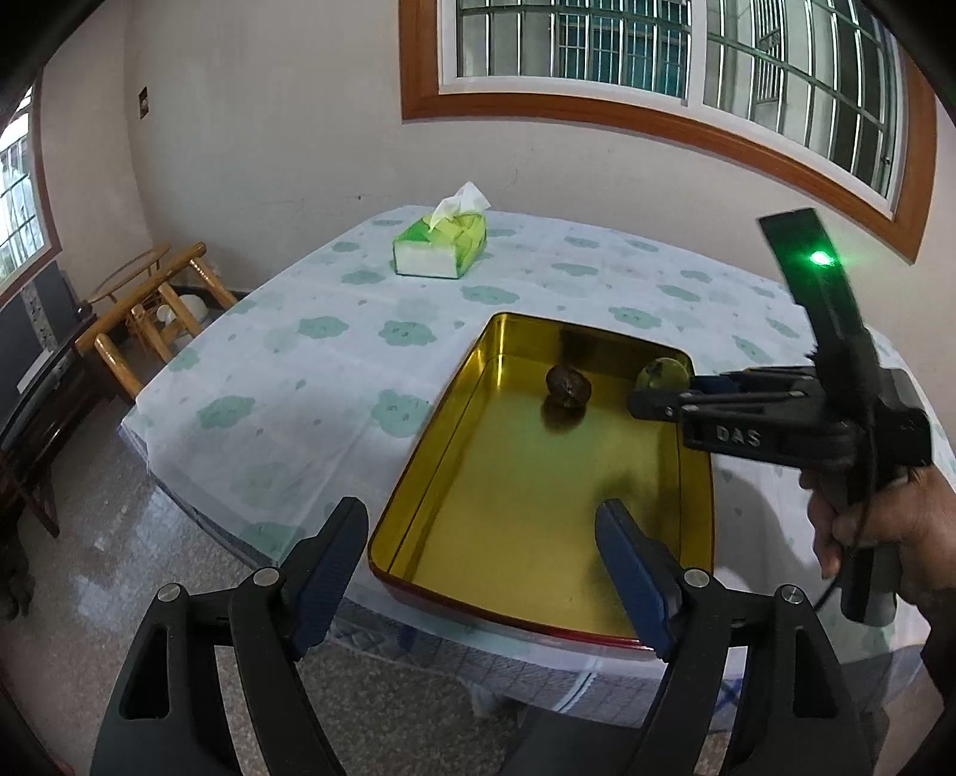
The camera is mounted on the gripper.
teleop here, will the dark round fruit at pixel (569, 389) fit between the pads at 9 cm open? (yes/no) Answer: Yes
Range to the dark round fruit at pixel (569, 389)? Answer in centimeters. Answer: Around 27.8 cm
